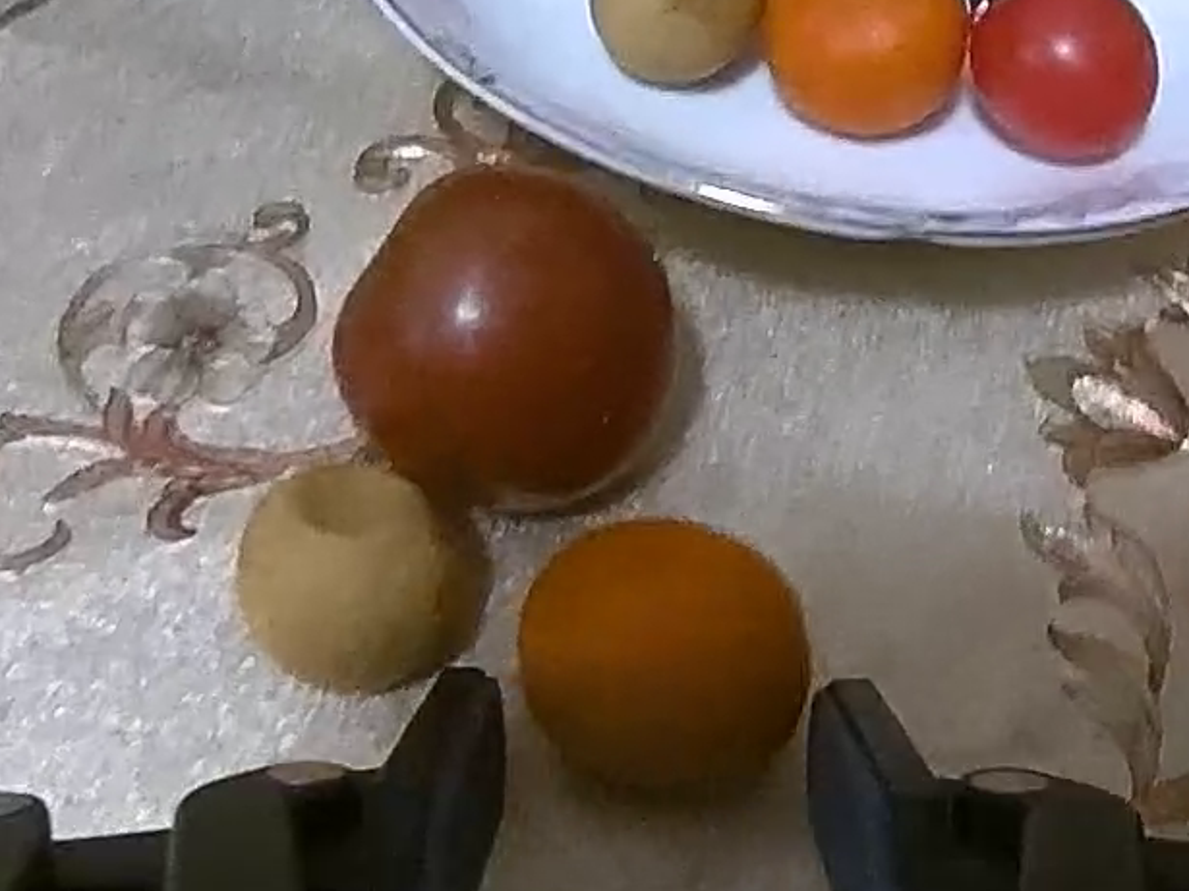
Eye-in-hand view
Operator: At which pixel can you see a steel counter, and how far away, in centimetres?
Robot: This image doesn't seem to have a steel counter in it.
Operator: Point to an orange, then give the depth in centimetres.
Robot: (662,652), 14.9 cm
